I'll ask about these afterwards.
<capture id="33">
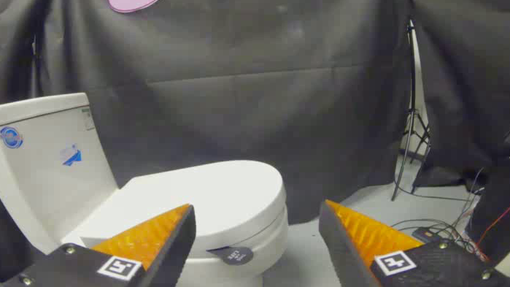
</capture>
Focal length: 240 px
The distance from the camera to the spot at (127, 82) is 30.9 inches.
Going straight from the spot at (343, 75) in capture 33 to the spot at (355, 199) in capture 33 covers 27.5 inches.
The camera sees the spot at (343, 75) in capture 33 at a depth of 31.5 inches.
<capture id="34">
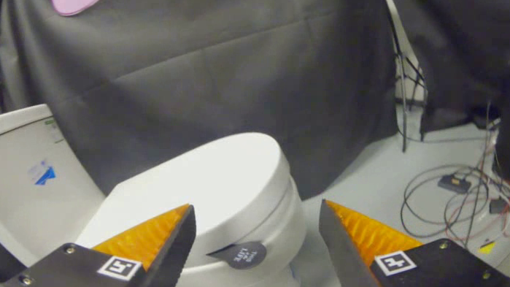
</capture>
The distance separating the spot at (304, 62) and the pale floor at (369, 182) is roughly 23.7 inches.
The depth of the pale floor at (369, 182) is 35.1 inches.
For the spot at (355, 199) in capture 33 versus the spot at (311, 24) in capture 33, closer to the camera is the spot at (311, 24) in capture 33.
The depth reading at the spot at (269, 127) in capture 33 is 33.2 inches.
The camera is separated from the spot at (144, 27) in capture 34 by 24.7 inches.
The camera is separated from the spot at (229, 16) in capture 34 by 25.8 inches.
